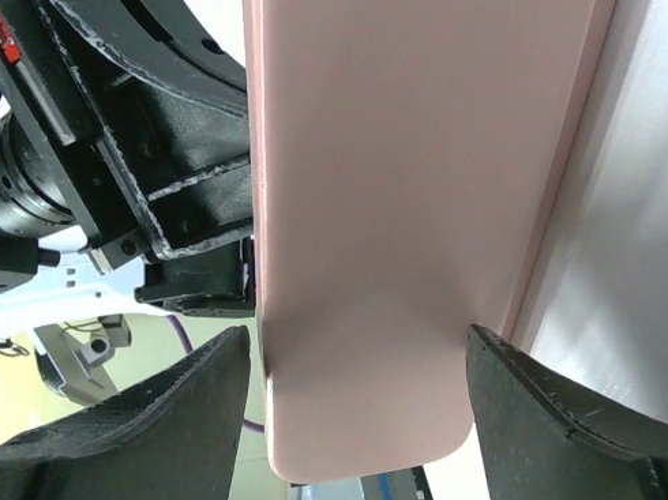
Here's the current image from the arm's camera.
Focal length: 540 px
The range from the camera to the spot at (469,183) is 128 mm.
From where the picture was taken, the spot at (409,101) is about 115 mm away.
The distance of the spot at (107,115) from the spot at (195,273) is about 244 mm.
